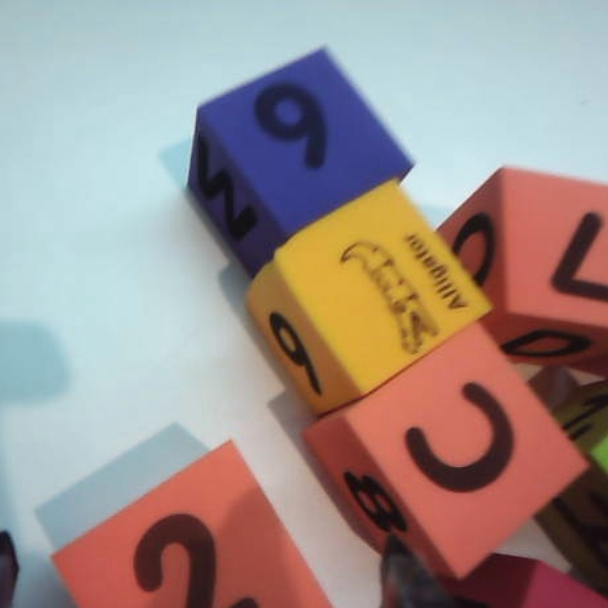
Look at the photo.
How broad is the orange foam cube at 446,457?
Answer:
6.8cm
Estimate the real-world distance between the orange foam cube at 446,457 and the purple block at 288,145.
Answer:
10.1cm
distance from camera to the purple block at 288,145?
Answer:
18.3cm
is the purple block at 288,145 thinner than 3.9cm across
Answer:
no
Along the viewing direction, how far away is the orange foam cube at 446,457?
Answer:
16.0cm
